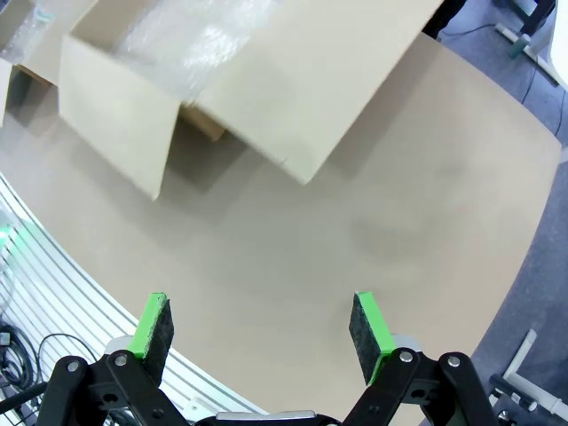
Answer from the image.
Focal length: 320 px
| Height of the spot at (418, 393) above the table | 30.6 cm. |
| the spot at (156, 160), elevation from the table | 11.3 cm. |
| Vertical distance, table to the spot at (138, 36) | 3.9 cm. |
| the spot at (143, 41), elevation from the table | 3.7 cm. |
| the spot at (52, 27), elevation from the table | 7.0 cm. |
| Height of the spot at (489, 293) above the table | 0.0 cm. |
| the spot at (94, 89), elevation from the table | 12.7 cm. |
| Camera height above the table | 40.5 cm. |
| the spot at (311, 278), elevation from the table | 0.0 cm. |
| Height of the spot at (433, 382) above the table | 31.1 cm. |
